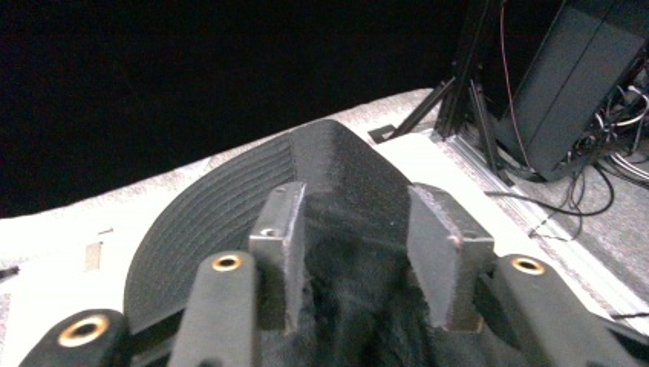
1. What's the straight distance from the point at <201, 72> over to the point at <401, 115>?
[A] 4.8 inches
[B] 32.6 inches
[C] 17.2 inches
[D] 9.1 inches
[B]
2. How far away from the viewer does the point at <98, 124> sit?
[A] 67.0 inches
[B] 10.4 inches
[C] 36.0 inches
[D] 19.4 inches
[C]
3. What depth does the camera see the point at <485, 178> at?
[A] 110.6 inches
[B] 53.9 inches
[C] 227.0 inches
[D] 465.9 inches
[B]
